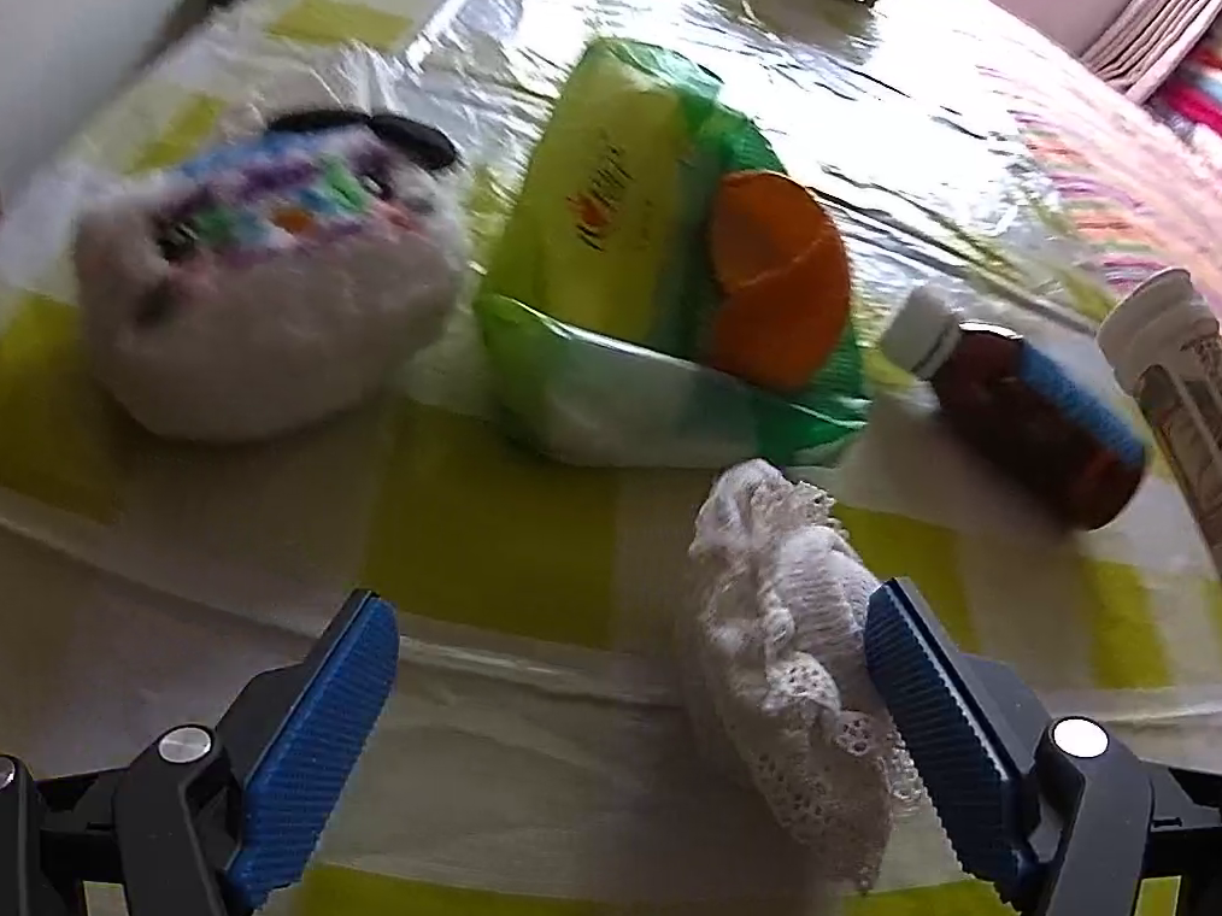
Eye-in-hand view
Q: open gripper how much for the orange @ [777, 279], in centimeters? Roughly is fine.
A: 4
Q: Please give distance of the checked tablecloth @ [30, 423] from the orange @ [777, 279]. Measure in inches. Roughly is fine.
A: 7
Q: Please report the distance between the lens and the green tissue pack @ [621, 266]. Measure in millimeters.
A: 183
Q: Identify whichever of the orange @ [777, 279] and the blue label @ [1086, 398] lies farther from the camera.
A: blue label
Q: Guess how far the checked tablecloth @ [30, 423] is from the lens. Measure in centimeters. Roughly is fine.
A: 13
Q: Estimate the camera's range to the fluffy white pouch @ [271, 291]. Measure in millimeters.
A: 130
